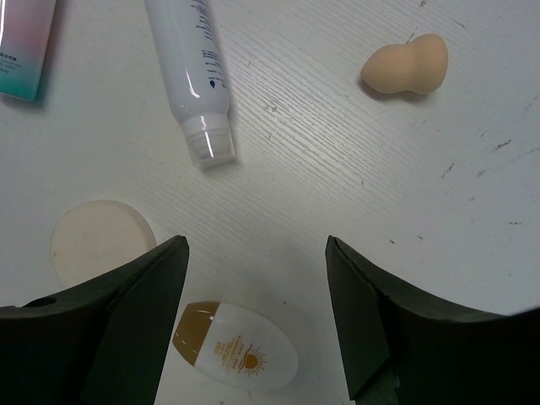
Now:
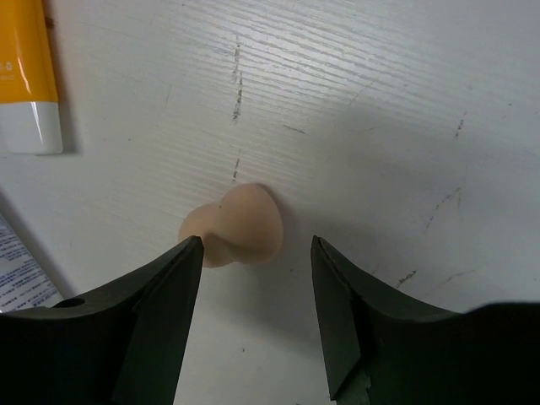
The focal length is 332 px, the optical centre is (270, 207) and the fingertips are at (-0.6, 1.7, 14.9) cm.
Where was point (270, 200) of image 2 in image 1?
[444, 49]
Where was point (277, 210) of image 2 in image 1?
[446, 58]
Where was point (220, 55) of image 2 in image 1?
out of view
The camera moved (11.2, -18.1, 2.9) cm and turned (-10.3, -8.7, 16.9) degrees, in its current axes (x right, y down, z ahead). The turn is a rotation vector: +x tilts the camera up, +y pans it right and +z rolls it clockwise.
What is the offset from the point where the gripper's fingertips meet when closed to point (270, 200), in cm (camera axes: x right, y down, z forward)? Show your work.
Match in image 1: (444, 49)
Lens distortion: small
Corrected for the turn = (444, 49) rotated by (10.3, 8.7, -16.9) degrees = (465, -117)
Disparity in y = -117 - 200 = -317 px
Pixels from centre = -117 - 207 = -324 px
Depth = (focal length * move down - pixels from centre * move ahead) / disparity = (332 * (-18.1) - (-324) * 2.9) / (-317) = (-6009.2 - (-939.6)) / (-317) = -5069.6 / (-317) = 16.0 cm
Right of the camera = (x - centre x) * depth / focal length = (270 - 270) * 16.0 / 332 = 0.0 cm
Down from the camera = (y - centre y) * depth / focal length = (200 - 207) * 16.0 / 332 = -0.3 cm
Offset = (right, down, depth) - fingertips = (0.0, -0.3, 16.0) - (-0.6, 1.7, 14.9) = (0.6, -2.0, 1.1) cm
Between the fingers? no
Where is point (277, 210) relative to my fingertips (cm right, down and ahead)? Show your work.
Match in image 1: (446, 58)
Lens distortion: small
Corrected for the turn = (446, 58) rotated by (10.3, 8.7, -16.9) degrees = (470, -106)
Disparity in y = -106 - 210 = -316 px
Pixels from centre = -106 - 207 = -313 px
Depth = (focal length * move down - pixels from centre * move ahead) / disparity = (332 * (-18.1) - (-313) * 2.9) / (-316) = (-6009.2 - (-907.7)) / (-316) = -5101.5 / (-316) = 16.1 cm
Right of the camera = (x - centre x) * depth / focal length = (277 - 270) * 16.1 / 332 = 0.3 cm
Down from the camera = (y - centre y) * depth / focal length = (210 - 207) * 16.1 / 332 = 0.1 cm
Offset = (right, down, depth) - fingertips = (0.3, 0.1, 16.1) - (-0.6, 1.7, 14.9) = (0.9, -1.6, 1.2) cm
Between the fingers? no
